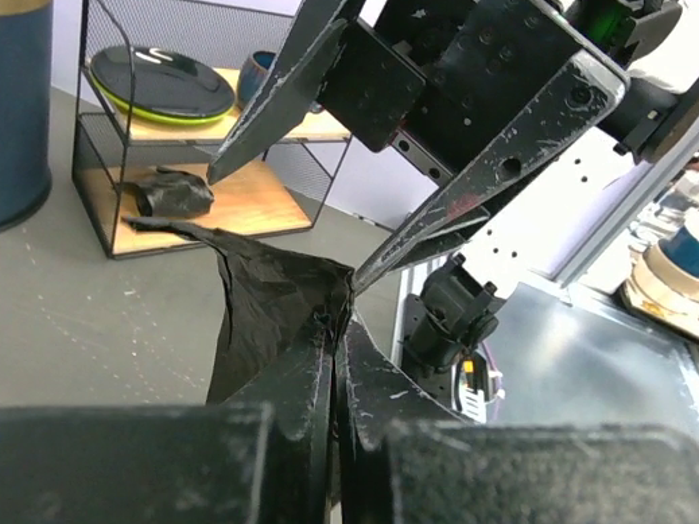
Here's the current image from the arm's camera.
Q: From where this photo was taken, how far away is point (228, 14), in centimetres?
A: 63.1 cm
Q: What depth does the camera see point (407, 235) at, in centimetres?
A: 19.8 cm
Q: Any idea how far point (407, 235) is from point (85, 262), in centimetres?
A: 49.9 cm
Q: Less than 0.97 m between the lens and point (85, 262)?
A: yes
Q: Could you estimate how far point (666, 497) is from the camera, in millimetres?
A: 31 mm
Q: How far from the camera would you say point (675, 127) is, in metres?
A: 0.480 m
